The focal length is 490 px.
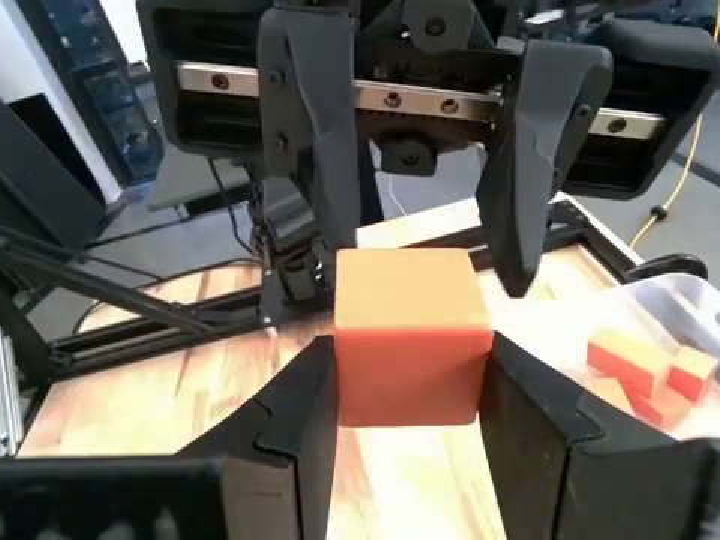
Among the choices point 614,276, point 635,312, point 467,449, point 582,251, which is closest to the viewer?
point 467,449

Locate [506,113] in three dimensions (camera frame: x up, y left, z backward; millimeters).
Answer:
(53, -49, -163)

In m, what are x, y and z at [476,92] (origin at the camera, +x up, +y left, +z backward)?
(0.065, -0.042, -0.177)

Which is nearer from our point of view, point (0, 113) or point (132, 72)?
point (0, 113)

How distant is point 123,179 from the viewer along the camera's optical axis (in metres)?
3.556

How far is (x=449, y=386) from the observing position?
0.097 meters

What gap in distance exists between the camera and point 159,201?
91.7 cm

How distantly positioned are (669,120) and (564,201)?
54.9cm

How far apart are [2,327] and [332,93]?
62.5 cm

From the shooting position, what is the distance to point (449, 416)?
101 millimetres

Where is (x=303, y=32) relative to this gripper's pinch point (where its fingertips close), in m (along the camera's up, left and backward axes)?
(0.089, 0.027, -0.034)

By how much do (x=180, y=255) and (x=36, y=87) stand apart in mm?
1430

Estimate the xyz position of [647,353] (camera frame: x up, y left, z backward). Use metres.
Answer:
(-0.073, -0.252, -0.424)

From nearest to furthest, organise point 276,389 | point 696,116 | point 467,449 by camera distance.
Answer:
1. point 276,389
2. point 696,116
3. point 467,449

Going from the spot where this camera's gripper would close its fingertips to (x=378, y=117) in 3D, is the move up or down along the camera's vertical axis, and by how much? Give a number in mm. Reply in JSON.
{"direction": "up", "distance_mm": 75}

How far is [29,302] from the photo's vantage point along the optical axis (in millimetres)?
2464

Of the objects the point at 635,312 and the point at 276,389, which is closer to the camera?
the point at 276,389

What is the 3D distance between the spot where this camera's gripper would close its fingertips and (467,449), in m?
0.371

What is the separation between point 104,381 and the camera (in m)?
0.621

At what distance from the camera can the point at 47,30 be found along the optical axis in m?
2.934

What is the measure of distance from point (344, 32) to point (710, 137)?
3.223 meters

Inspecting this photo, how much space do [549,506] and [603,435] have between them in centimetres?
1.3

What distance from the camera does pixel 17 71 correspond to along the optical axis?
9.174 feet

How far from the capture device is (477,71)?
17.3 cm

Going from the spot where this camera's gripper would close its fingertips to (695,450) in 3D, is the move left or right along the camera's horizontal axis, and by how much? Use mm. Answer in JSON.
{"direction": "right", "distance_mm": 19}

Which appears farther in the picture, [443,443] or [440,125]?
[443,443]

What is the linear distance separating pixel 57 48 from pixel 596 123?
3.700 m
